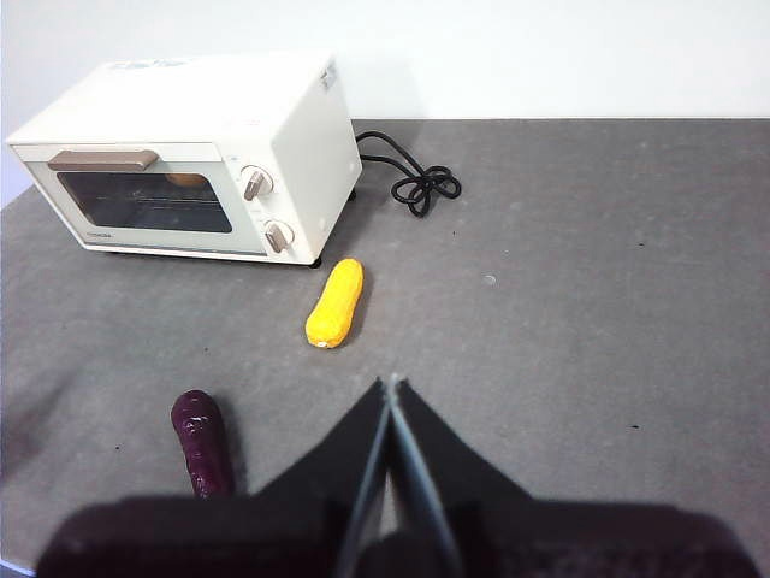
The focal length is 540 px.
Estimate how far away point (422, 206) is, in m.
0.750
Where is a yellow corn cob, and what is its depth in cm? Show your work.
Position in the image: (327, 325)
Edge pixels: (321, 296), (353, 311)
Apparent size = √((353 - 321)² + (311 - 296)²) = 35 px
Physical size ≈ 4.0 cm
Distance from the camera = focal length × physical size / apparent size = 540 × 4.0 / 35 = 61.7 cm
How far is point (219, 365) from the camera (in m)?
0.619
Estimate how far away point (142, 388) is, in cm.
61.2
